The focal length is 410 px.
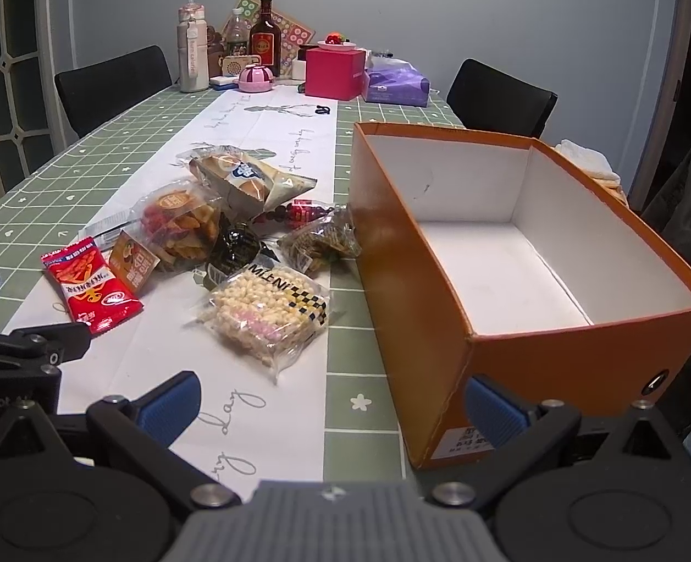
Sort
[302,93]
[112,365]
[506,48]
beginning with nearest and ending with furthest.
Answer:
1. [112,365]
2. [302,93]
3. [506,48]

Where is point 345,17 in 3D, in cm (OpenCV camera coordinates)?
(0.5, -78.4, 104.6)

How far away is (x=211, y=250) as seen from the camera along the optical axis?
377 mm

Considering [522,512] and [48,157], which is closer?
[522,512]

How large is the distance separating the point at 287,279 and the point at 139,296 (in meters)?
0.134

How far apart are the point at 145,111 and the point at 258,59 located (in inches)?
16.58

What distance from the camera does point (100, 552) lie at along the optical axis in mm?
38

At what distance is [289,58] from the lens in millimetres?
1115

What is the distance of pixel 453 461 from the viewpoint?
22.5 cm

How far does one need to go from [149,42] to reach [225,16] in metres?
0.274

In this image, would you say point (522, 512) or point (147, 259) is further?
point (147, 259)

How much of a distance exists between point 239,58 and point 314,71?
1.087ft

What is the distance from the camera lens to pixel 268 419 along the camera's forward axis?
25.0 centimetres

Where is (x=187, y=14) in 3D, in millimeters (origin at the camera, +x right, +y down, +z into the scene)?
(-392, -669, 820)

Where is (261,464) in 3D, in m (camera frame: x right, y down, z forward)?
(-0.049, 0.109, 0.223)

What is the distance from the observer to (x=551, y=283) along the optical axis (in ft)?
1.263

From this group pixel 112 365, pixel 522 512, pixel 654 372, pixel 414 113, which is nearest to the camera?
pixel 522 512

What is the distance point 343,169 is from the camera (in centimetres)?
57.0

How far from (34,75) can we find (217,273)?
1667 mm

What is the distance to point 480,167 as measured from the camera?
425 mm

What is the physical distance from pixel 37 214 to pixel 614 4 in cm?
163.2

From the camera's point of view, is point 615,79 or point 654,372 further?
point 615,79

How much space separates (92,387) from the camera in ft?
0.813
